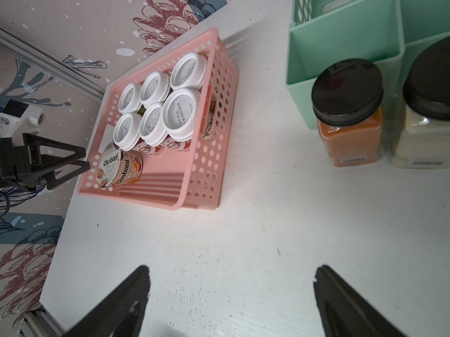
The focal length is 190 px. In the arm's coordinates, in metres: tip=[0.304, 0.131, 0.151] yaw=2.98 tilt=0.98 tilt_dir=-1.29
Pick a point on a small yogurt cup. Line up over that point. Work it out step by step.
Small yogurt cup: pixel (190, 68)
Spot straight below the gripper: (302, 262)
Gap right in the image ~ -0.118 m
Gap up in the image ~ 0.257 m
Image right, in the arm's axes = (cos(yaw), sin(yaw)) = (cos(2.98), sin(2.98)) = (-0.987, 0.161)
Image up, in the arm's axes = (-sin(yaw), cos(yaw)) = (-0.161, -0.987)
Move = gap right * image right + gap up * image up = -0.118 * (-0.987, 0.161) + 0.257 * (-0.161, -0.987) = (0.075, -0.273) m
Goal = tip + move = (0.304, 0.131) + (0.075, -0.273) = (0.379, -0.142) m
Length of the move = sqrt(0.075**2 + (-0.273)**2) = 0.283 m
Lined up before the move (within 0.02 m)? 0.283 >= 0.02, so no
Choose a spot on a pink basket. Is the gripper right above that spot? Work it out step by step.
Pink basket: pixel (186, 176)
Spot straight below the gripper: (302, 262)
Gap right in the image ~ -0.102 m
Gap up in the image ~ 0.087 m
Image right, in the arm's axes = (cos(yaw), sin(yaw)) = (cos(2.98), sin(2.98)) = (-0.987, 0.161)
Image up, in the arm's axes = (-sin(yaw), cos(yaw)) = (-0.161, -0.987)
Move = gap right * image right + gap up * image up = -0.102 * (-0.987, 0.161) + 0.087 * (-0.161, -0.987) = (0.087, -0.102) m
Goal = tip + move = (0.304, 0.131) + (0.087, -0.102) = (0.391, 0.029) m
Length of the move = sqrt(0.087**2 + (-0.102)**2) = 0.134 m
Lined up (within 0.02 m)? 0.134 >= 0.02, so no
